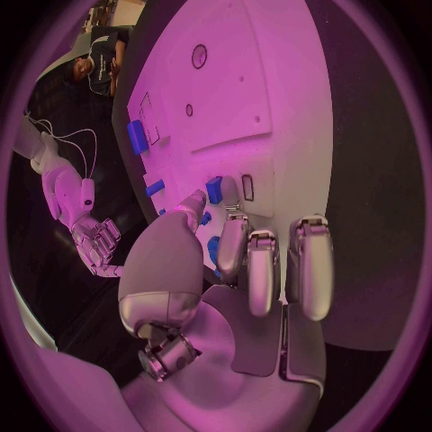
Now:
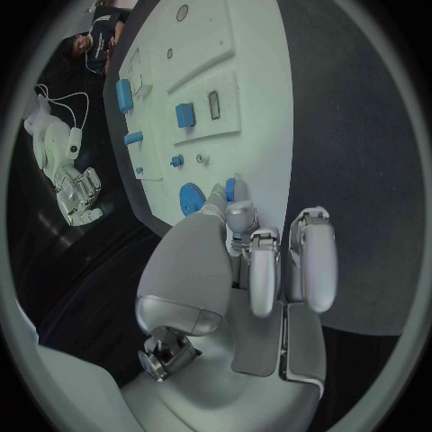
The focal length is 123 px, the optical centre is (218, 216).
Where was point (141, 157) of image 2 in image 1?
[164, 200]
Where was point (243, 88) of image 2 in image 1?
[279, 176]
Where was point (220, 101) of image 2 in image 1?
[255, 185]
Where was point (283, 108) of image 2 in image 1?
[315, 203]
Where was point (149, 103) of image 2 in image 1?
[169, 153]
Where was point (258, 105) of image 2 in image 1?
[293, 196]
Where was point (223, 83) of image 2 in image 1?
[258, 167]
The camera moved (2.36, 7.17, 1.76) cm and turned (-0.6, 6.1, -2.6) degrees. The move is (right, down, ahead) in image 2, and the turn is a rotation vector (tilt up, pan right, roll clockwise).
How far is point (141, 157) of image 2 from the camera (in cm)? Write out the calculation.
In image 1: (164, 200)
Lens distortion: too large to triangulate
Estimated depth ≈ 24.0 cm
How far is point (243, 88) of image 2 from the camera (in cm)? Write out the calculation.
In image 1: (279, 176)
Lens distortion: too large to triangulate
Estimated depth ≈ 9.5 cm
